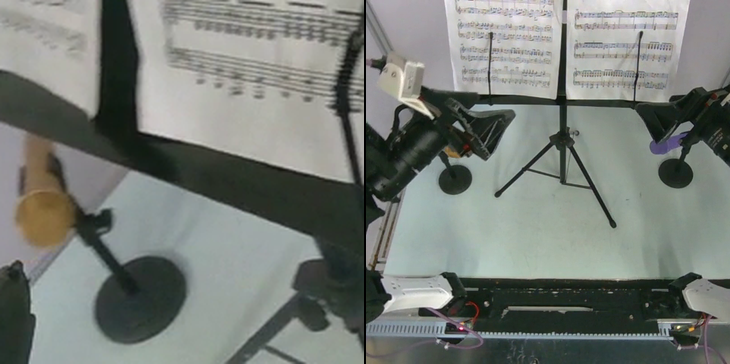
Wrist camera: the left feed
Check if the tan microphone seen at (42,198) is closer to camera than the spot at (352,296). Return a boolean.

false

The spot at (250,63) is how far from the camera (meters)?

About 0.275m.

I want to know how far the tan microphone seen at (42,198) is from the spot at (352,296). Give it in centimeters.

approx 29.9cm

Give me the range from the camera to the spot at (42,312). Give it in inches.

Somewhere near 37.4in.

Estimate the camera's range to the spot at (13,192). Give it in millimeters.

1037mm or so.

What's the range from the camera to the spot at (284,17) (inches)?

I'd estimate 10.2in.

